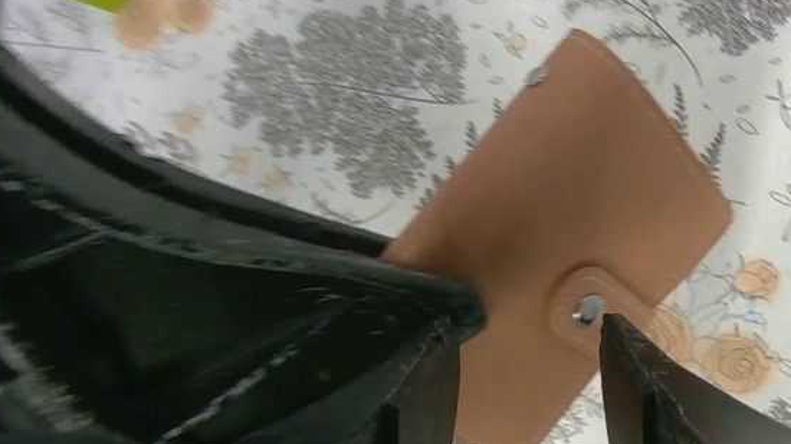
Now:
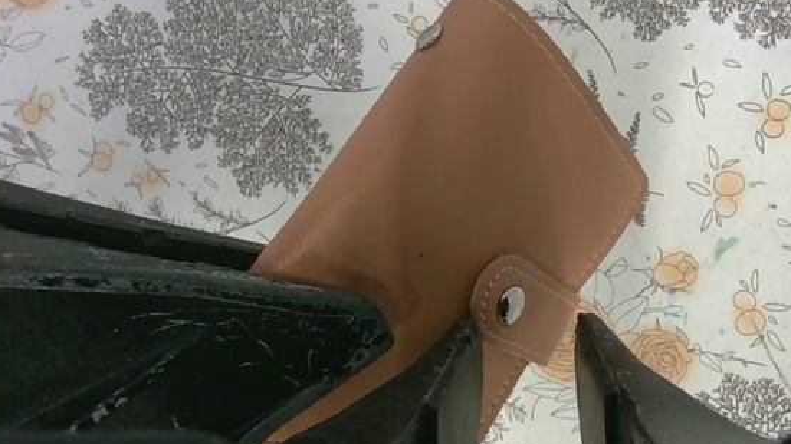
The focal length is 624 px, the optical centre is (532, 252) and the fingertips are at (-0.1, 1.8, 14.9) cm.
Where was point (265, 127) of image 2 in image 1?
[377, 135]
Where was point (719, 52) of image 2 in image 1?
out of view
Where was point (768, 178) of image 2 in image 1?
out of view
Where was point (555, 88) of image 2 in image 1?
[643, 124]
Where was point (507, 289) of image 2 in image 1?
[586, 296]
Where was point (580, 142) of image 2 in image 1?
[663, 170]
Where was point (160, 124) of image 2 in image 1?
[288, 132]
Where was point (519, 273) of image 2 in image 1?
[599, 283]
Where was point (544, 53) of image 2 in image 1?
[635, 94]
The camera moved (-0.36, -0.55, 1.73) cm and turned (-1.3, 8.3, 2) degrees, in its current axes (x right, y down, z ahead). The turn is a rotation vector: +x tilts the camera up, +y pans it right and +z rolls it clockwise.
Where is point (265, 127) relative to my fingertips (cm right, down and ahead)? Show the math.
In image 1: (377, 135)
Lens distortion: small
Corrected for the turn = (377, 135) rotated by (1.3, -8.3, -2) degrees = (271, 122)
Disparity in x = 271 − 265 = 6 px, too small to triangulate
Estimated depth ≈ 29.9 cm
Right of the camera ≈ -12.9 cm
Down from the camera ≈ -6.1 cm
Offset = (right, down, depth) − fingertips = (-12.9, -6.1, 29.9) − (-0.1, 1.8, 14.9) = (-12.8, -7.9, 15.0) cm
Between the fingers? no
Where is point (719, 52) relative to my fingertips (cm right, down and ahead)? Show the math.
In image 1: out of view, so can't triangulate
Estimated depth ≈ 26.4 cm
Right of the camera = (x − centre x) × depth / focal length = (719 − 532) × 26.4 / 624 = 7.9 cm
Down from the camera = (y − centre y) × depth / focal length = (52 − 252) × 26.4 / 624 = -8.5 cm
Offset = (right, down, depth) − fingertips = (7.9, -8.5, 26.4) − (-0.1, 1.8, 14.9) = (8.0, -10.3, 11.5) cm
Between the fingers? no
